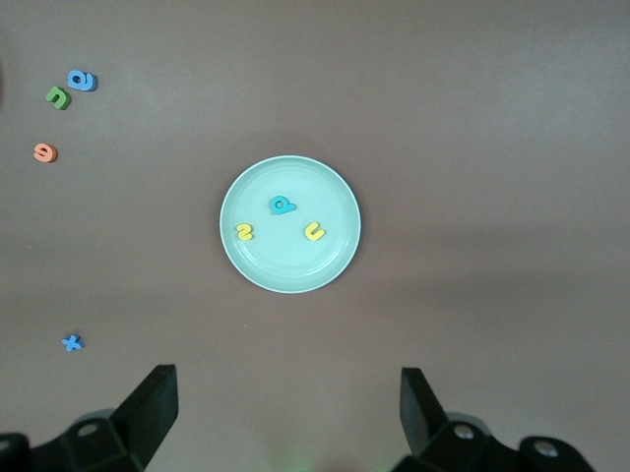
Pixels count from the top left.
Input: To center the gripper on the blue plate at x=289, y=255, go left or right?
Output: left
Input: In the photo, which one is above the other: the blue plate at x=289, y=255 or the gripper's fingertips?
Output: the blue plate at x=289, y=255
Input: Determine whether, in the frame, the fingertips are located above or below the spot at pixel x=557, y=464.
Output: above
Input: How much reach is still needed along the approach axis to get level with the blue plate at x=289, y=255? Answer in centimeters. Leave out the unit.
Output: 40.7
